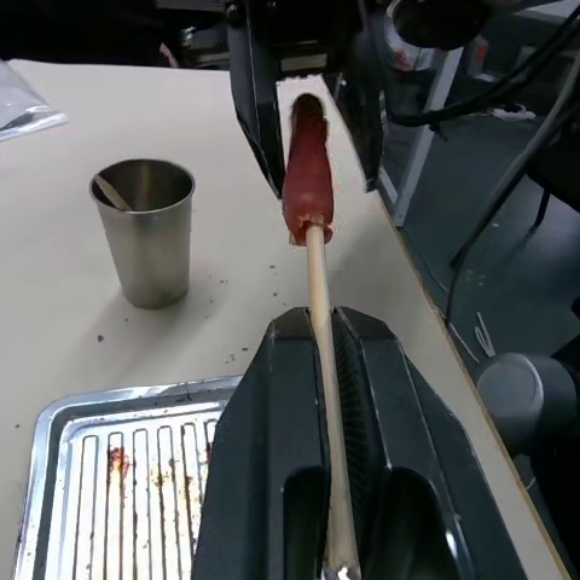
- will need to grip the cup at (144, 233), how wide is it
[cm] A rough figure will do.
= 5
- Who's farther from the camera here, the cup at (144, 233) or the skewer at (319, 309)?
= cup
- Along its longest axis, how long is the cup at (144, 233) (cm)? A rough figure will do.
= 9
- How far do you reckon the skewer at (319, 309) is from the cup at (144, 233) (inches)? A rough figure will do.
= 8
